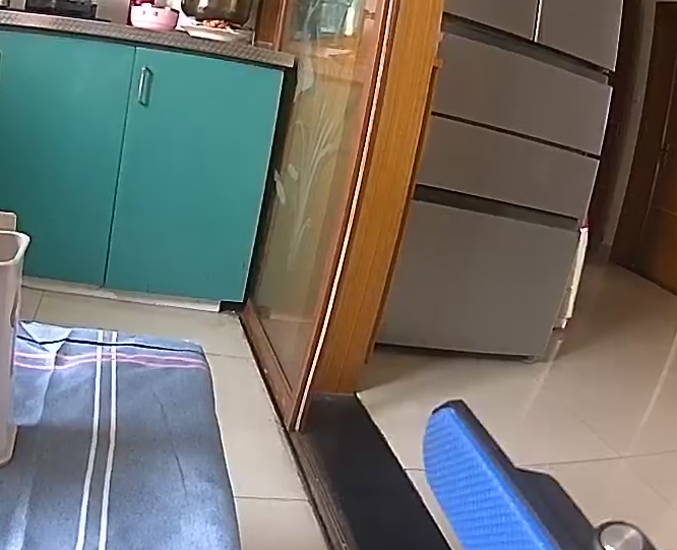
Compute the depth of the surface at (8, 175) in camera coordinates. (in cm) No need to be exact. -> It's roughly 154 centimetres from the lens.
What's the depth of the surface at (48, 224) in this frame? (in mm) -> Approximately 1627 millimetres.
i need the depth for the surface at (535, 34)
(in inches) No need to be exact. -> Somewhere near 68 inches.
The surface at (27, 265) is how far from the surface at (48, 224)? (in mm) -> My estimate is 145 millimetres.
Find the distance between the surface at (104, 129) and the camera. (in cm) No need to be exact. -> 159 centimetres.
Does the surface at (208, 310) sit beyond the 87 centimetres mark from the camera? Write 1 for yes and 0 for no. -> 1
